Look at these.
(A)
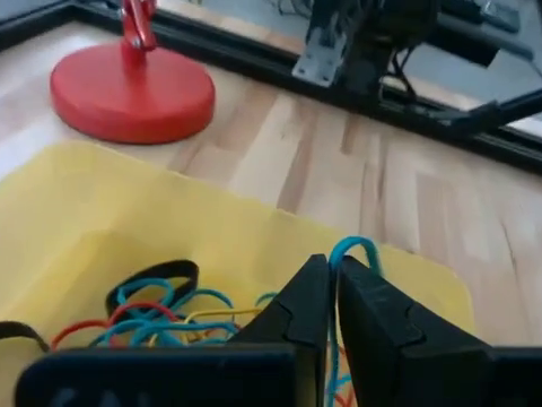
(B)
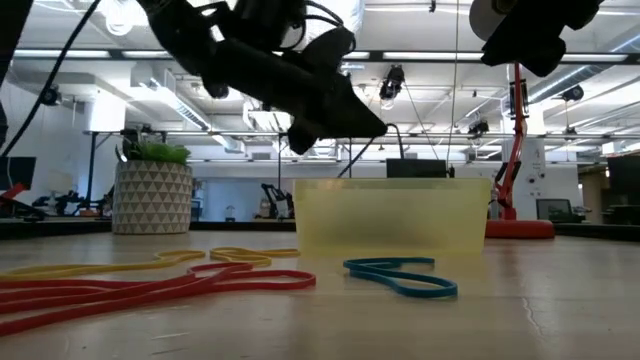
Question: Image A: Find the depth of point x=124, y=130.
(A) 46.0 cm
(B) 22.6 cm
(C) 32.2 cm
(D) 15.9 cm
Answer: C

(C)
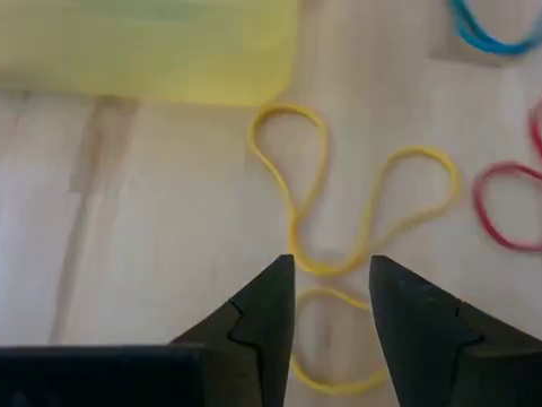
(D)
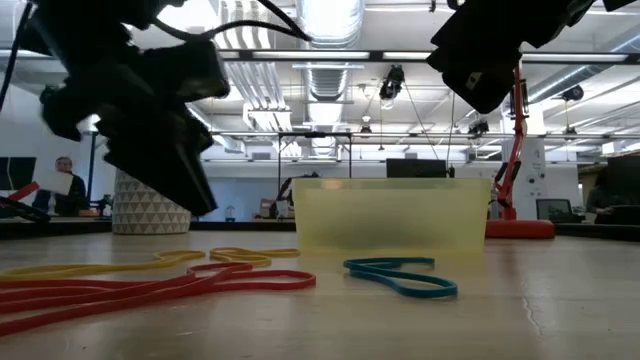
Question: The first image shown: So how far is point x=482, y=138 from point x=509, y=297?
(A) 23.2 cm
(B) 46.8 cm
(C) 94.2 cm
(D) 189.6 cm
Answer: A

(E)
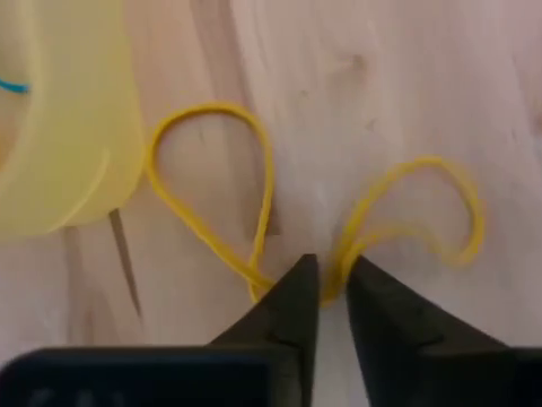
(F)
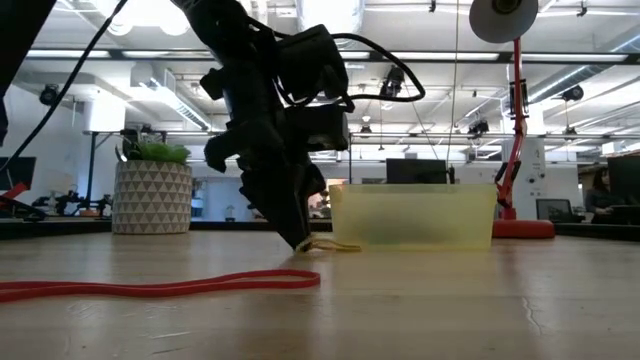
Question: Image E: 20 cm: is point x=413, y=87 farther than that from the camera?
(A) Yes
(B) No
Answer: B

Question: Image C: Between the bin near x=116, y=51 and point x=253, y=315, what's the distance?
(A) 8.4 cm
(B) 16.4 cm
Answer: B

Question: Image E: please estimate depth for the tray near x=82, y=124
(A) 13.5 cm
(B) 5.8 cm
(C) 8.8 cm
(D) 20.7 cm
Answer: C

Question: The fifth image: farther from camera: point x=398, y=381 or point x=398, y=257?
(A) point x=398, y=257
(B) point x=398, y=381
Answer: A

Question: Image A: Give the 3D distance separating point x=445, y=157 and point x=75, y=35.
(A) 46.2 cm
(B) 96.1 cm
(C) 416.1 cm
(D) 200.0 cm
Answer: A

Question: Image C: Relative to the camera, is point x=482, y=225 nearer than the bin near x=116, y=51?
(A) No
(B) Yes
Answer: B

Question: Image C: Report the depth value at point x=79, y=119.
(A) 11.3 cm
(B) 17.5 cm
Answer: B

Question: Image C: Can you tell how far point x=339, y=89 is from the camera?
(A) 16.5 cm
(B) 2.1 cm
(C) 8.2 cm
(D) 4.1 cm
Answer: A

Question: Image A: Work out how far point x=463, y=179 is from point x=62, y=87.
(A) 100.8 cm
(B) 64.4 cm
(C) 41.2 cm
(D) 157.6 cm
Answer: C

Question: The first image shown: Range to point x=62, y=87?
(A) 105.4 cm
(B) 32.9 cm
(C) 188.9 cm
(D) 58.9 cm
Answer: B

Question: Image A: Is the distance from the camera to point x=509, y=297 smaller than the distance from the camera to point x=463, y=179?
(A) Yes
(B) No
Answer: A

